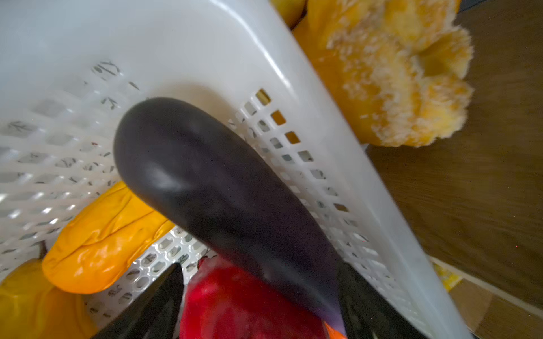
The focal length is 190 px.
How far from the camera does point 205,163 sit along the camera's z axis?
3.10 inches

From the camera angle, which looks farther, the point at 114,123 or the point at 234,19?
the point at 114,123

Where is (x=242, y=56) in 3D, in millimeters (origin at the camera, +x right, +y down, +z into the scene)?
(-7, -38, 71)

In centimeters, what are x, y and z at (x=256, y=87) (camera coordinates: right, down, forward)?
(-0.2, -3.0, 7.9)

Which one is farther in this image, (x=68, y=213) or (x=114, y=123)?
(x=68, y=213)

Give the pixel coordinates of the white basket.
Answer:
(205, 44)

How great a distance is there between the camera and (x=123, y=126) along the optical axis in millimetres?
74

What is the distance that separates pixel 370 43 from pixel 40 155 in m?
0.150

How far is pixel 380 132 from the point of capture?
101 millimetres

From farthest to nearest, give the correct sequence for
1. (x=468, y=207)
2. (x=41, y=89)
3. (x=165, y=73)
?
(x=468, y=207), (x=165, y=73), (x=41, y=89)

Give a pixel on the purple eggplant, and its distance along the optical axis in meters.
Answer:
[224,191], 0.082 meters

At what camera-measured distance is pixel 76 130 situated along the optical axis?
8.0 cm

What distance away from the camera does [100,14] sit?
0.058m

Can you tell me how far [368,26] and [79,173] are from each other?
162 millimetres

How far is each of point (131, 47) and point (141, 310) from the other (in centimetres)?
8.8

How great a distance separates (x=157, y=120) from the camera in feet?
0.247

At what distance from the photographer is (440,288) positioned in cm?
9.9

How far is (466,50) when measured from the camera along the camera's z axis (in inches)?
4.72
